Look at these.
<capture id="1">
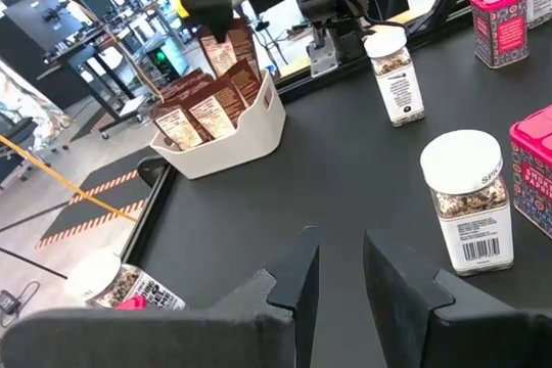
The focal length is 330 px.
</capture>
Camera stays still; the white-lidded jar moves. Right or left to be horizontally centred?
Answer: Left
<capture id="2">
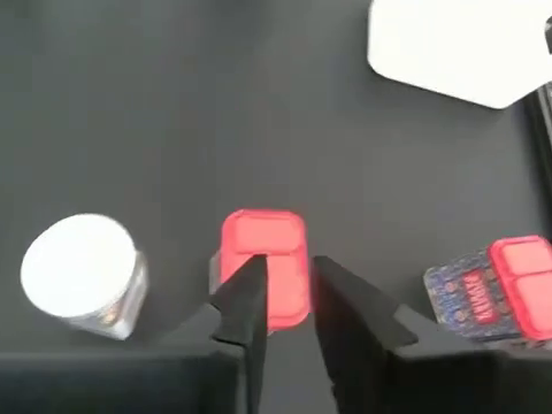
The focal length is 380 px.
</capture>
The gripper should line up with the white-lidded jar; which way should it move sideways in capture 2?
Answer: Left
